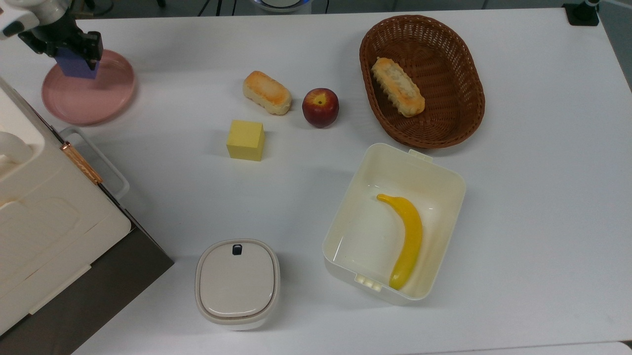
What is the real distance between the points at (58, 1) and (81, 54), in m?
0.14
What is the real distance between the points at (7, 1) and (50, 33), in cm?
8.6
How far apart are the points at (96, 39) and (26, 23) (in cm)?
12.5
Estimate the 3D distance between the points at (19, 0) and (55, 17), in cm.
5.9
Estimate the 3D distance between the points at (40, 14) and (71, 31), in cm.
8.0
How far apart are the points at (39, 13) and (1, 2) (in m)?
0.05
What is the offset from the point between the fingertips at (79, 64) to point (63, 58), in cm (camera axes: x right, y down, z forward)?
-2.6, -0.8, -1.0
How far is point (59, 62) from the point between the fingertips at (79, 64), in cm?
3.6
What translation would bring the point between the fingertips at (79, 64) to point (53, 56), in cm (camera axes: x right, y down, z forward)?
-2.7, -0.4, -4.5
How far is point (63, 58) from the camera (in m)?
0.89
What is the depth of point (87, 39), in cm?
81.2
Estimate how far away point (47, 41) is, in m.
0.77
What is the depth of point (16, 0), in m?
0.67
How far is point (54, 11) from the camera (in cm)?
71.1
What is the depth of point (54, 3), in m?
0.70
